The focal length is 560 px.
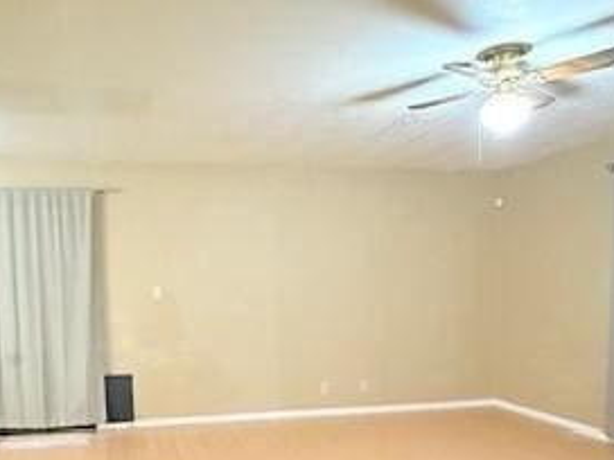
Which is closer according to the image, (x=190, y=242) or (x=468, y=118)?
(x=468, y=118)

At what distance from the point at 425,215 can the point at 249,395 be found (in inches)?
98.9

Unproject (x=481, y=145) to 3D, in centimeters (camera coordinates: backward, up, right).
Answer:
(-503, 60, 136)

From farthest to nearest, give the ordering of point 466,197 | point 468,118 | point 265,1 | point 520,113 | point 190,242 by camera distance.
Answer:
point 466,197 > point 190,242 > point 468,118 > point 520,113 > point 265,1

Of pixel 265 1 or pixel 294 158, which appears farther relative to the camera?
pixel 294 158

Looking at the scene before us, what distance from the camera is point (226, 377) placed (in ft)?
16.8

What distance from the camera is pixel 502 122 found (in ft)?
9.79

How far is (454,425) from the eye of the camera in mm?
5115

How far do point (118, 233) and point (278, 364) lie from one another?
6.35ft

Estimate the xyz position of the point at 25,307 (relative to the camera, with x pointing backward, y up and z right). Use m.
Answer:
(-4.53, -0.68, -2.44)

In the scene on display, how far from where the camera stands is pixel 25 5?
2.18 metres

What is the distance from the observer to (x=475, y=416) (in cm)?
544

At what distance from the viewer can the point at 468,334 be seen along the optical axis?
5927mm

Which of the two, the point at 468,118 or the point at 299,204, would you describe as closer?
the point at 468,118

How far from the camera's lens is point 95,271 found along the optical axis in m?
4.82

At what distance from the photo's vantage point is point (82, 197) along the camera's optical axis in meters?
4.82

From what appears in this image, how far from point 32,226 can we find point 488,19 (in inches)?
148

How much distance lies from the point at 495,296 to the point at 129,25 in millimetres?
4725

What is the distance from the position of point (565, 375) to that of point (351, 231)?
230cm

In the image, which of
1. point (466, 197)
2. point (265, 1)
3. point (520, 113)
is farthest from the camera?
point (466, 197)

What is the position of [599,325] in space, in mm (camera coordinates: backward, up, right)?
(-4851, -846, 2318)

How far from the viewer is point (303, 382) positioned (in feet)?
17.5

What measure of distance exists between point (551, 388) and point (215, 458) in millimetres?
3145
